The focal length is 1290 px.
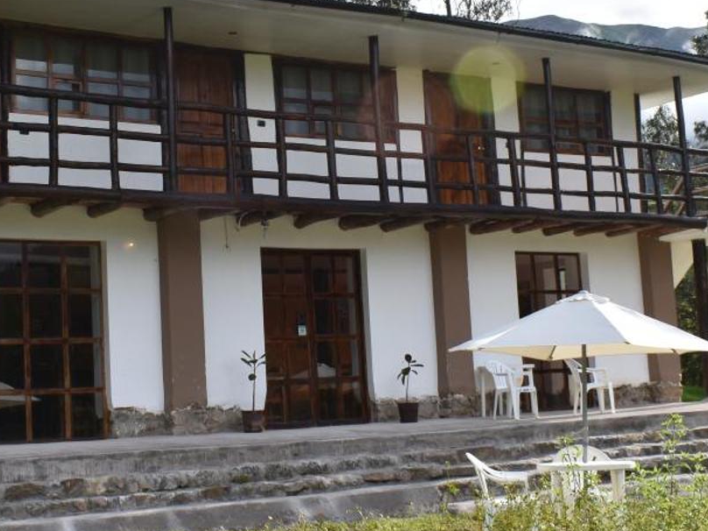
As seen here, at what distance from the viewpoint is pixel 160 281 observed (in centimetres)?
1532

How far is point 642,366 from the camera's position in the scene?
2003 centimetres

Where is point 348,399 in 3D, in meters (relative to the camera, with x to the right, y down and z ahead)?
(-0.09, 1.75, 17.15)

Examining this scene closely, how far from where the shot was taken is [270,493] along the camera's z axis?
11.6m

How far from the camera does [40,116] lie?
48.7ft

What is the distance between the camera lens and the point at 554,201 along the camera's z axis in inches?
736

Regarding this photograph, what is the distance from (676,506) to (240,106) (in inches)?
397

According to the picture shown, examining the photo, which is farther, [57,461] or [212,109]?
[212,109]

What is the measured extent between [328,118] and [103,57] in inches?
116

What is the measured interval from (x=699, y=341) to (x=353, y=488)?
334 cm

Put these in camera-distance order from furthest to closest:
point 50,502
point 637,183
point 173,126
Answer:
point 637,183, point 173,126, point 50,502

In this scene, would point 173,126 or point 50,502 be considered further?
point 173,126

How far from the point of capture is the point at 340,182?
1621cm

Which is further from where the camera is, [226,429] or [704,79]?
[704,79]

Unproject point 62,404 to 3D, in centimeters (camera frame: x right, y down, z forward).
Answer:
(-334, 159, 1463)

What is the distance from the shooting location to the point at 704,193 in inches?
846

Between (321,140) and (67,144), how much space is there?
3.71 m

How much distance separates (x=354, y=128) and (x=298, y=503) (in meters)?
7.66

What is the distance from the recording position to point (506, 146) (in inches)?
759

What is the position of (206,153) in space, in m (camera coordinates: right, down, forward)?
(-1.90, -1.44, 16.42)

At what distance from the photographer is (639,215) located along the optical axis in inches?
728

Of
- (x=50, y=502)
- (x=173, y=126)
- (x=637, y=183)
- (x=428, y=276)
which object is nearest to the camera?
(x=50, y=502)

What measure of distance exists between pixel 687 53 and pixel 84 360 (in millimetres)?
9810
